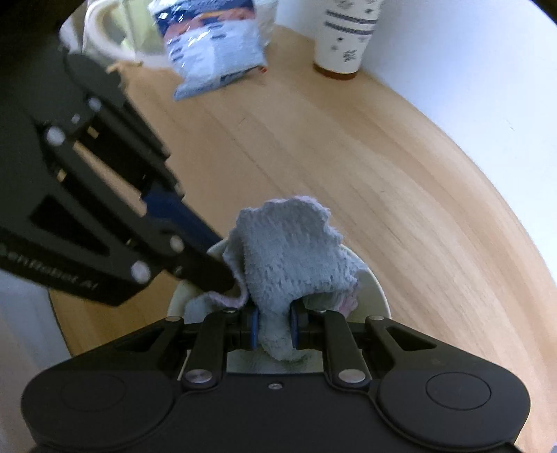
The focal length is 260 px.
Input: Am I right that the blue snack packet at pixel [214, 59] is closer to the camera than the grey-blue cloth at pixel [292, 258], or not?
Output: no
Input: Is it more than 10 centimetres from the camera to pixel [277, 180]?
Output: yes
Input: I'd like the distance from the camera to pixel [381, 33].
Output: 23.4 centimetres
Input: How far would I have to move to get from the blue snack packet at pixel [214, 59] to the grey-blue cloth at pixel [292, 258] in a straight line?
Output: 27.1 centimetres
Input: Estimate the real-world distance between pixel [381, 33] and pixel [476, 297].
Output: 32.8 centimetres
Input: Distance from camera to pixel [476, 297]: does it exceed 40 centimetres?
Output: no
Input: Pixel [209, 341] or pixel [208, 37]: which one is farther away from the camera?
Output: pixel [208, 37]
